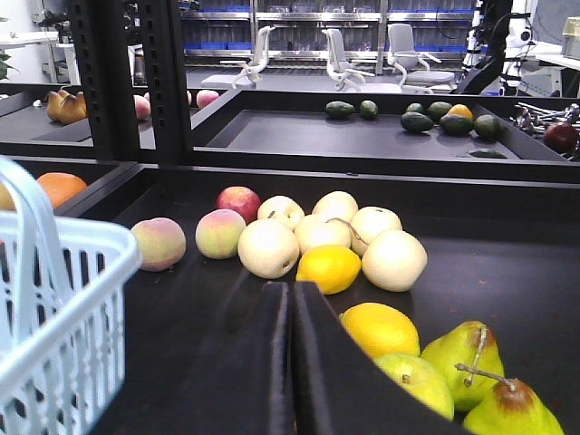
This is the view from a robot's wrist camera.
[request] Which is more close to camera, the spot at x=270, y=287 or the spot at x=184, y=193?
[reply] The spot at x=270, y=287.
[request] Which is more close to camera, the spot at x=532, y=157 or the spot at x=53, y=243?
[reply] The spot at x=53, y=243.
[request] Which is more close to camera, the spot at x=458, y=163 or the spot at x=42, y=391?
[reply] The spot at x=42, y=391.
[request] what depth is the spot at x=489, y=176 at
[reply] 34.7 in.
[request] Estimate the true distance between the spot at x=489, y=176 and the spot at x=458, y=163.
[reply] 2.6 in.
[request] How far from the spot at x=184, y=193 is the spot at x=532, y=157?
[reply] 31.9 in.
